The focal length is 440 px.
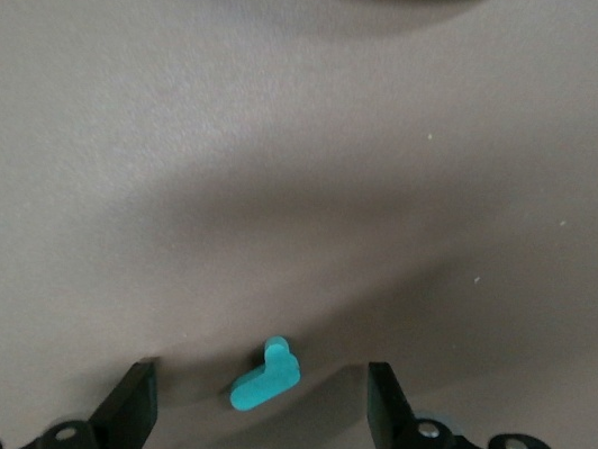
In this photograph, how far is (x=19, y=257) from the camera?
0.143m

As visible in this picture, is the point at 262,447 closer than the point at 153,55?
No

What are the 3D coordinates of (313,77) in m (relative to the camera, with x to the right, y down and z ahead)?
(0.005, -0.049, 0.143)

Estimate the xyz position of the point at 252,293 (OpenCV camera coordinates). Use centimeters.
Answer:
(-1.6, 2.4, 15.2)

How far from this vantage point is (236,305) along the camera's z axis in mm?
152

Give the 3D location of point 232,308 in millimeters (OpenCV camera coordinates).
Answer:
(-23, 29, 152)

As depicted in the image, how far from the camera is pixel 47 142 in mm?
139

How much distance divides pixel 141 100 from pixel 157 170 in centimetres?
2.3

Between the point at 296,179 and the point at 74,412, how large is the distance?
4.45 inches

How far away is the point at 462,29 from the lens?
144 millimetres

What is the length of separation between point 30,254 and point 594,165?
0.197 metres

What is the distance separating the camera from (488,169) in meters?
0.152

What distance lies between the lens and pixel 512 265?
15.7 cm

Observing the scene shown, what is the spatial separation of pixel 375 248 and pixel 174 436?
3.89 inches

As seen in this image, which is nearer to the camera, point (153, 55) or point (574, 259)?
point (153, 55)

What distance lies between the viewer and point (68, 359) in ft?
0.491

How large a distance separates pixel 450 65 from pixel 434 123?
0.064ft

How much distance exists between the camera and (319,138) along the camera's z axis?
14.6 cm

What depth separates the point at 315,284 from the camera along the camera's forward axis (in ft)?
0.502

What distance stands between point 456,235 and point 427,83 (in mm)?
53
